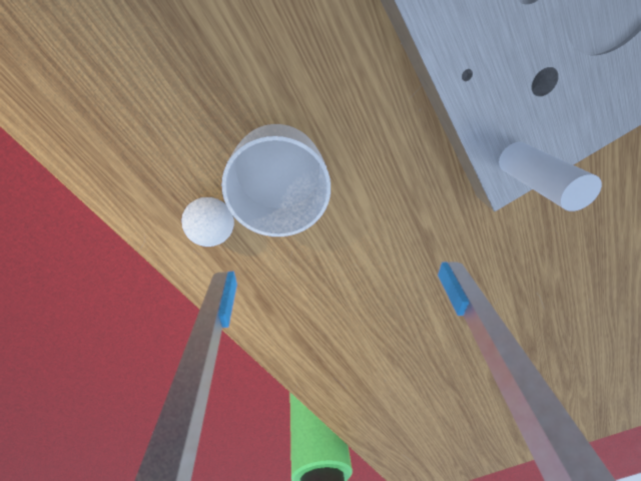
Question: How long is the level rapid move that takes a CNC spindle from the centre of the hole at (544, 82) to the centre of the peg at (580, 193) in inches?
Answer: 2

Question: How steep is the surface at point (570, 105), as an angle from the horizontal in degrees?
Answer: 0

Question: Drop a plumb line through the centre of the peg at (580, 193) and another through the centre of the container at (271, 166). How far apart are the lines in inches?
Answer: 6

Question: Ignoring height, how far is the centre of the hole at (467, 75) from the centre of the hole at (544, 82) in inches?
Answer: 2

